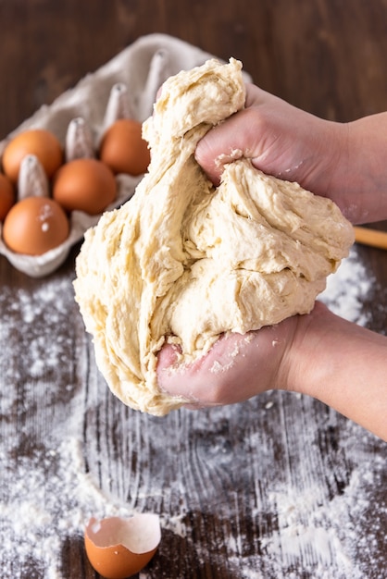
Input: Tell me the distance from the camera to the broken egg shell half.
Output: Maybe 0.671 meters.
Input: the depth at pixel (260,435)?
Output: Looks like 0.738 meters.
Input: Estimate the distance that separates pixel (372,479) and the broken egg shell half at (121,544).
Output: The distance is about 0.164 meters.
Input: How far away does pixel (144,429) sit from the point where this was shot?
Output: Looks like 0.743 meters.
